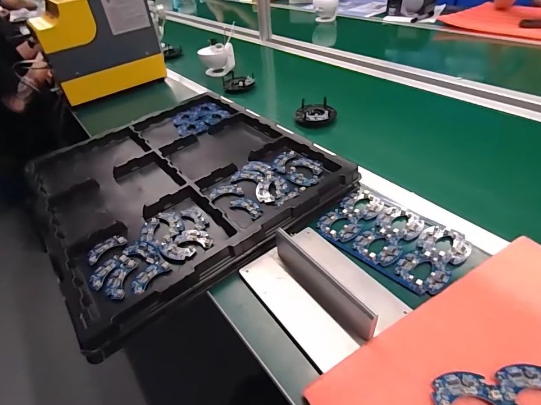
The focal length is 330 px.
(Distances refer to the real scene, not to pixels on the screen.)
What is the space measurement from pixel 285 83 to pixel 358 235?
1155 millimetres

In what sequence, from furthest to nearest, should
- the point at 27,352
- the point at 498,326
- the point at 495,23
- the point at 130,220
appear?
the point at 495,23, the point at 27,352, the point at 130,220, the point at 498,326

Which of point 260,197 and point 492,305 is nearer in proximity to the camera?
point 492,305

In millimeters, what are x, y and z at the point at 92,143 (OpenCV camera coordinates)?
(-430, -142, 765)

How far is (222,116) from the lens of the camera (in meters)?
0.824

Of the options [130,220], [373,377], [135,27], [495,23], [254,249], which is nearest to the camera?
[373,377]

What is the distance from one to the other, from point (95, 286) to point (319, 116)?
1.946 feet

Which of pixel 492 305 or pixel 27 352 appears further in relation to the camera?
pixel 27 352

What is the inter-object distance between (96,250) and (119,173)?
0.212 m

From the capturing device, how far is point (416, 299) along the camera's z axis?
436mm

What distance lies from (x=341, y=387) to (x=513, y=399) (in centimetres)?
16.5

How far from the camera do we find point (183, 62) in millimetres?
1361

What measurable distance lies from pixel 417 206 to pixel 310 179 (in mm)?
186

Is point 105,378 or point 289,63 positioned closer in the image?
point 105,378

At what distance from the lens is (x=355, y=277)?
1.467 feet

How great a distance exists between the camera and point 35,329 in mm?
1159

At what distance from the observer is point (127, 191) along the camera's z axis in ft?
2.089

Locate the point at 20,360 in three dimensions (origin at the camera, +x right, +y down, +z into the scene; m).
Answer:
(-0.888, 0.561, 1.108)

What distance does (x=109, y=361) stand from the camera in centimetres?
104.9

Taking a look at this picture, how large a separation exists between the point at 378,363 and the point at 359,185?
331mm

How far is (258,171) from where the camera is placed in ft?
2.080

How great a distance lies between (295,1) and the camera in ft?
6.272

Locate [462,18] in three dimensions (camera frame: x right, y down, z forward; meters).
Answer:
(0.752, -0.724, 1.324)
